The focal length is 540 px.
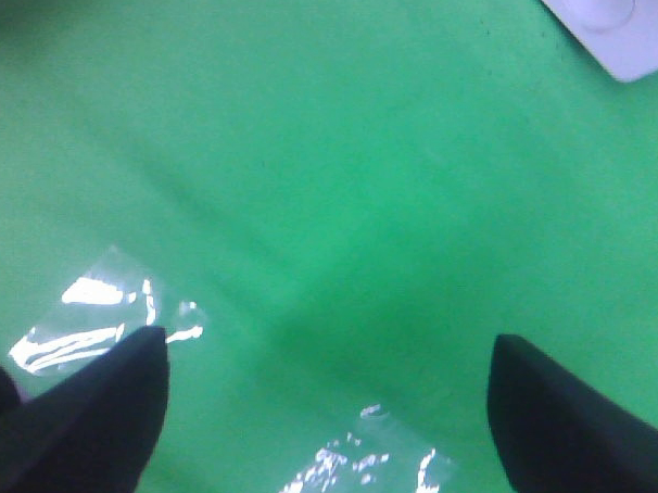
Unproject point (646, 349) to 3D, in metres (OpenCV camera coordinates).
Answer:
(0.167, 0.054, 0.288)

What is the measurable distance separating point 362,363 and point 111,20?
0.199m

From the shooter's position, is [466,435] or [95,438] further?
[466,435]

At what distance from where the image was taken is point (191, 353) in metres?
0.252

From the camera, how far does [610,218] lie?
28.7cm

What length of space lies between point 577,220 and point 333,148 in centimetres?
13.4

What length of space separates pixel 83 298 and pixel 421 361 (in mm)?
160

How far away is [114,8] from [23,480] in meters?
0.240

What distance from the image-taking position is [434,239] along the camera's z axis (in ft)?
0.893

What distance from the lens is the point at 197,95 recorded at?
0.255m

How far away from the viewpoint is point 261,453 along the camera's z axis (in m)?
0.257

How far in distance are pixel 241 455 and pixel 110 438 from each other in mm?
178

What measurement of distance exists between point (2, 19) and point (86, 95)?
0.049 m

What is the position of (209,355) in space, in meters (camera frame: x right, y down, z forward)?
(-0.055, 0.050, 0.253)

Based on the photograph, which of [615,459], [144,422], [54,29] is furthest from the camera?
[54,29]

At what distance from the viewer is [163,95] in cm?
25.3

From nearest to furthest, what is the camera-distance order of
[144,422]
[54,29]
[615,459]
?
[615,459]
[144,422]
[54,29]

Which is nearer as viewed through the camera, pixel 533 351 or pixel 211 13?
pixel 533 351

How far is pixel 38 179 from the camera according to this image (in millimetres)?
243

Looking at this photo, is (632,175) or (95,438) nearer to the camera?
(95,438)

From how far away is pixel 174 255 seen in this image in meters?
0.252

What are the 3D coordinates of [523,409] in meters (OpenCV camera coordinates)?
(0.038, 0.031, 0.106)

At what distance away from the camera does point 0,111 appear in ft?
0.790
